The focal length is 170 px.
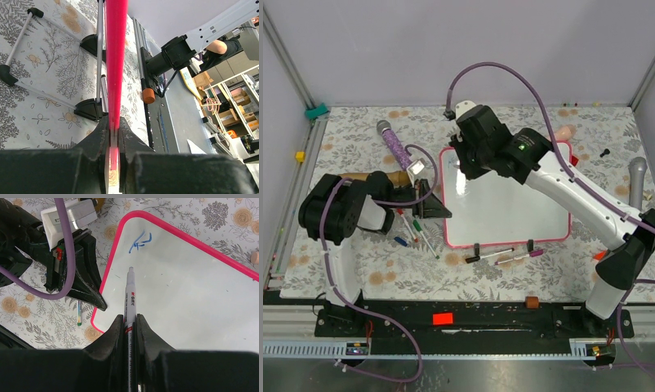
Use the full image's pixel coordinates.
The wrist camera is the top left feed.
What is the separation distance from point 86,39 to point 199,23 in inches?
26.32

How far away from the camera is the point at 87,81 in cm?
30.2

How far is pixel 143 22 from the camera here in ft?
2.591

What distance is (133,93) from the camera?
41.8cm

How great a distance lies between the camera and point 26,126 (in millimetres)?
180

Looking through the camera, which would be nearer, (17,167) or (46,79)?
(17,167)

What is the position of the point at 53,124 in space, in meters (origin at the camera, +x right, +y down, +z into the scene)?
(-0.094, 0.034, 0.207)

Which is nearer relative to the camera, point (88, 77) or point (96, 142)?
point (96, 142)

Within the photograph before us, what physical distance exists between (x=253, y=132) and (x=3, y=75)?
4141 millimetres

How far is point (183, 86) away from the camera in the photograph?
89.6 centimetres

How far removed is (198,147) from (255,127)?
3595 millimetres

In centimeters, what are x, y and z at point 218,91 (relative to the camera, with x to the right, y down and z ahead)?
(206.8, -12.7, 421.5)

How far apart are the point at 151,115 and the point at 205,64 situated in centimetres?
144.4

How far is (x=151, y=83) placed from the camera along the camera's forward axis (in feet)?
1.705

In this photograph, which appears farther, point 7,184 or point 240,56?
point 240,56

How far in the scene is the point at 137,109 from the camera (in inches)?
15.74

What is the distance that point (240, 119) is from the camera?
11.955 feet

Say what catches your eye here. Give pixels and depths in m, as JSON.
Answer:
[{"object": "red strip", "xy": [115, 60], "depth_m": 0.064}]
